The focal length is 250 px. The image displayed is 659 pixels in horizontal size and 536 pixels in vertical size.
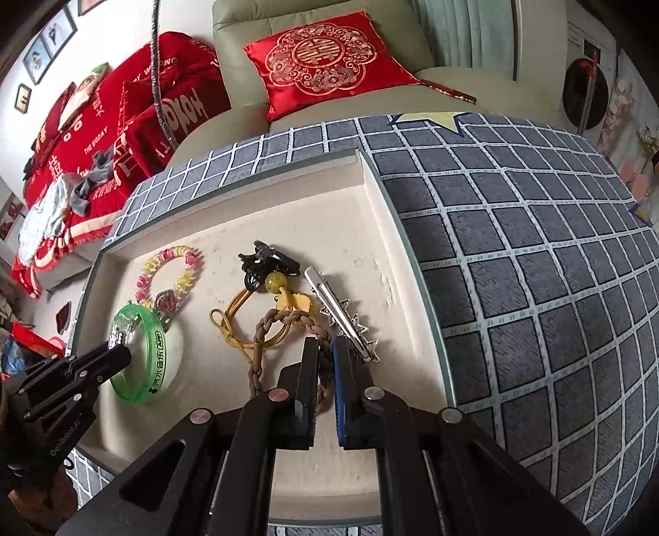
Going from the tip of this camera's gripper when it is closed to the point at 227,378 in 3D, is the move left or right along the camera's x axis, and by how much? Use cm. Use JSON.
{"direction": "left", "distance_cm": 5.7}

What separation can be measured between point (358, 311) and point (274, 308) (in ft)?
0.16

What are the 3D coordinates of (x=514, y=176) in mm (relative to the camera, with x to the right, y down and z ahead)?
(171, -94, 163)

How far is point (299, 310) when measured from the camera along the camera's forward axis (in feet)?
0.45

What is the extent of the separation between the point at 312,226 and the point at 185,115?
94.2cm

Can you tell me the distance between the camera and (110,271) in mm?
213

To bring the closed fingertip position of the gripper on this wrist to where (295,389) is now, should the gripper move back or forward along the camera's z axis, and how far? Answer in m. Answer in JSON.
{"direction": "back", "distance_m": 0.048}

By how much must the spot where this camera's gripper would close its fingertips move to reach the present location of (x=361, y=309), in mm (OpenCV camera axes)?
(21, -21, 11)

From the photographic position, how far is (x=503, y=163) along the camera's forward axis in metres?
0.17

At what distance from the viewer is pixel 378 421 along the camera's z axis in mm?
66

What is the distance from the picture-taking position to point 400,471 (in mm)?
43

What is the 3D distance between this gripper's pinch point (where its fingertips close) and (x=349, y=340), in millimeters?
14

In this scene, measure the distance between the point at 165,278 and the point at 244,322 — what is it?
100 millimetres

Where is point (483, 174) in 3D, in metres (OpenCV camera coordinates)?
(0.138, -0.092, 0.172)

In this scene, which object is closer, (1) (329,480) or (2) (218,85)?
(1) (329,480)

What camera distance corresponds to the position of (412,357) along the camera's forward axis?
120 millimetres

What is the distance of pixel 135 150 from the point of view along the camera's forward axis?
1.728 ft

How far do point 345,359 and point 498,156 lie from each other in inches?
9.35

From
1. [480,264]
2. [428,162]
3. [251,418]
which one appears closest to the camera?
[251,418]

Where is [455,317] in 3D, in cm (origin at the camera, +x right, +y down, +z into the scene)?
(7.4, 2.0, 12.6)

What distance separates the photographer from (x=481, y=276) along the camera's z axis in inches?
5.23

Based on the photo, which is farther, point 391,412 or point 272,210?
point 272,210

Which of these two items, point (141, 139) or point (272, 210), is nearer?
point (272, 210)

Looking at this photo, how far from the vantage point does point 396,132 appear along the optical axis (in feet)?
0.75

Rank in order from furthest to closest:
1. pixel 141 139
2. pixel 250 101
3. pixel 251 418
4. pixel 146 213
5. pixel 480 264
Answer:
pixel 250 101
pixel 141 139
pixel 146 213
pixel 480 264
pixel 251 418

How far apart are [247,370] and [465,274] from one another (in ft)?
0.46

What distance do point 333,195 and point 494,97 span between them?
55.9 cm
